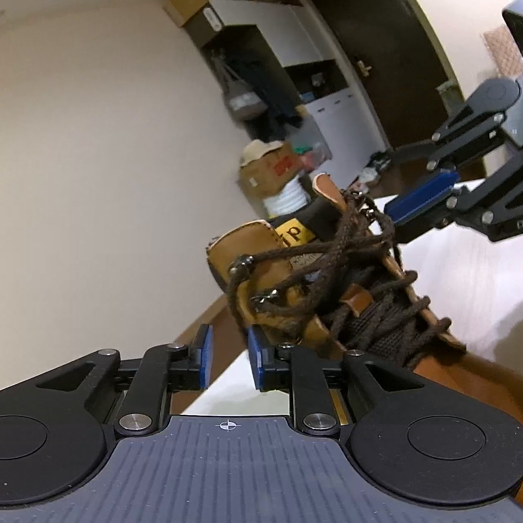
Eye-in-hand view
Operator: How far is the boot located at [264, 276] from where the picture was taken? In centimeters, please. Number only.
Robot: 15.6
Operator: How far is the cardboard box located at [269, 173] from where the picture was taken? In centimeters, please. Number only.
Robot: 205.2
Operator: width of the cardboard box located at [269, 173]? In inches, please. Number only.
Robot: 10.4
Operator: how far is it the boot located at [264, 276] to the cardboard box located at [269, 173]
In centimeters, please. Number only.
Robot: 199.6
